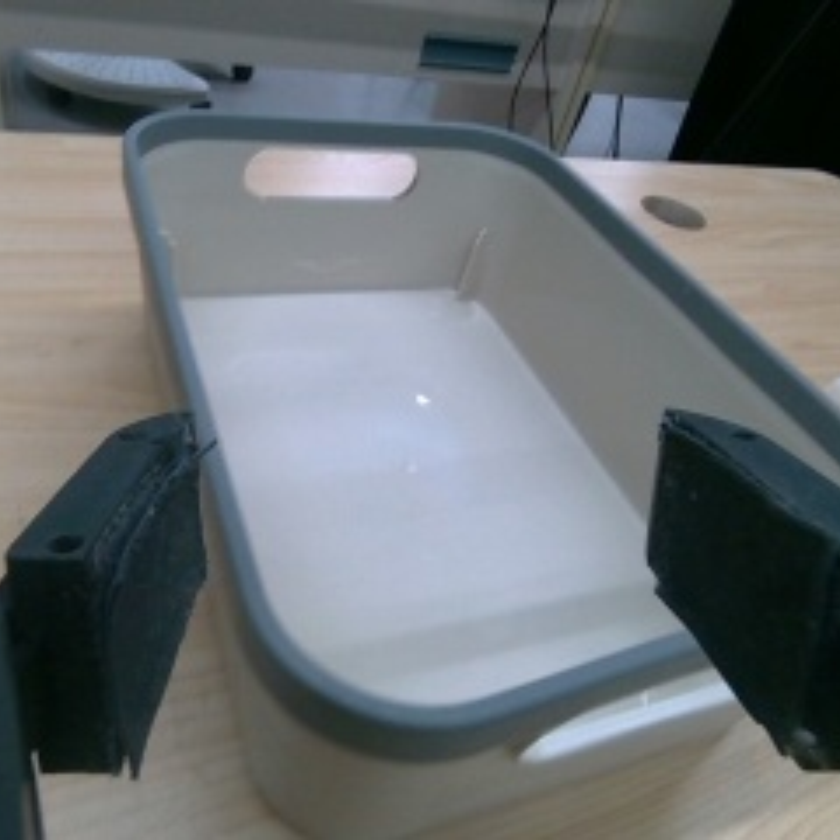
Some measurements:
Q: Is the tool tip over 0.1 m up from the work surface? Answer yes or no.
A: Yes
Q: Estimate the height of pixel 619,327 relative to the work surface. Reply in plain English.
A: It's 0.056 m up.
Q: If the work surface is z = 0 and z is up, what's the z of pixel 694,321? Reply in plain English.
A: It's 0.079 m up.
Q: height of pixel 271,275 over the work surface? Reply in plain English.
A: It's 0.015 m up.
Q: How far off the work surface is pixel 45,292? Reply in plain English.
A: Its height is 0.000 m.
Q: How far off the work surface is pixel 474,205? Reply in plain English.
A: It's 0.054 m up.
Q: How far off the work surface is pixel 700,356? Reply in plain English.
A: It's 0.071 m up.
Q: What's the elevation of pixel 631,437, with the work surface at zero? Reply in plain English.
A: Its height is 0.025 m.
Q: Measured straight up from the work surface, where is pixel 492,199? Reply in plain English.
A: Its height is 0.060 m.
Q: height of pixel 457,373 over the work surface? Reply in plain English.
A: Its height is 0.000 m.
